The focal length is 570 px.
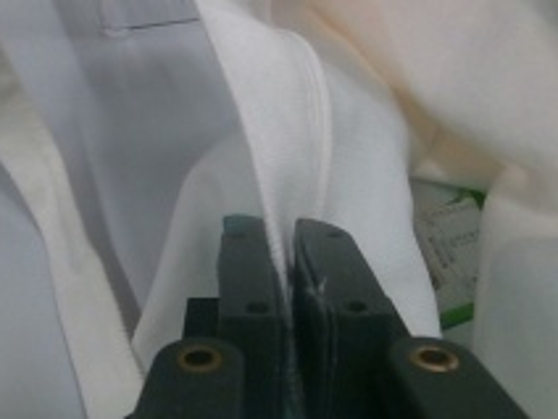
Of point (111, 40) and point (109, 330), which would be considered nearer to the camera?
point (109, 330)

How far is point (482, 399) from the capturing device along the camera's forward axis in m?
0.06

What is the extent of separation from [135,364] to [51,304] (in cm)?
4.2

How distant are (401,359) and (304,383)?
2.0 centimetres

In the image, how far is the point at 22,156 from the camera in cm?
23.3

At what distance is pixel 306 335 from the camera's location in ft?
0.28

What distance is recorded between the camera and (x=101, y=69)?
0.966 ft

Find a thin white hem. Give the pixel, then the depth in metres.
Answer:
(293, 114), 0.124 metres

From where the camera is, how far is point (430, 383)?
0.211ft

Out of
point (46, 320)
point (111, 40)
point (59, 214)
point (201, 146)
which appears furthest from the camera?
point (111, 40)

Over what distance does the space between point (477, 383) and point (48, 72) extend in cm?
27.7

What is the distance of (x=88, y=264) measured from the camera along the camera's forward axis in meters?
0.23

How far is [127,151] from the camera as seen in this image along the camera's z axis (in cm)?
26.6

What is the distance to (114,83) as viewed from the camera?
29.0 centimetres

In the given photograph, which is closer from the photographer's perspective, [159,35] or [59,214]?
[59,214]

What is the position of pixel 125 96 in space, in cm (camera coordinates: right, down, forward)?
(-7.8, -5.7, 28.7)

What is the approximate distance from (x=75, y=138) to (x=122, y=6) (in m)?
0.10

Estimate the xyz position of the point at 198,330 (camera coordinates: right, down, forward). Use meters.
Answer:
(-0.012, 0.018, 0.085)
